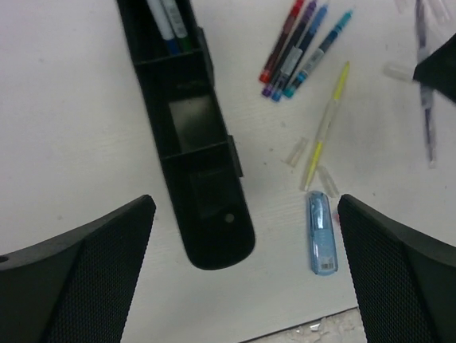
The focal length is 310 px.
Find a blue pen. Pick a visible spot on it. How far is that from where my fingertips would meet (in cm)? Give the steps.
Where the fingertips would meet: pixel (242, 216), depth ≈ 14.8 cm
Blue pen: pixel (317, 55), depth ≈ 32.2 cm
Ahead = object depth - fingertip depth = 32.2 - 14.8 = 17.4 cm
Right of the fingertips ≈ 6.8 cm
Down from the fingertips ≈ -13.8 cm
Distance = √(ahead² + right² + down²) = √(17.4² + 6.8² + (-13.8)²) = 23.2 cm
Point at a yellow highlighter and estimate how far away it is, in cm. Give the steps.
Position in the image: (329, 114)
Edges: (302, 190), (348, 62)
Size in pixels = √((348 - 302)² + (190 - 62)²) = 136 px
Real size ≈ 14.5 cm
Depth = focal length × real size / size in pixels = 310 × 14.5 / 136 = 33.1 cm
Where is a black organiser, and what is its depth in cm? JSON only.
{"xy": [167, 87], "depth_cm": 29.6}
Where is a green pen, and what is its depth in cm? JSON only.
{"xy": [169, 1], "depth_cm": 23.8}
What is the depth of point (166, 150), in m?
0.243
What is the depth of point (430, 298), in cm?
7.1
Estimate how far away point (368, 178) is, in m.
0.338
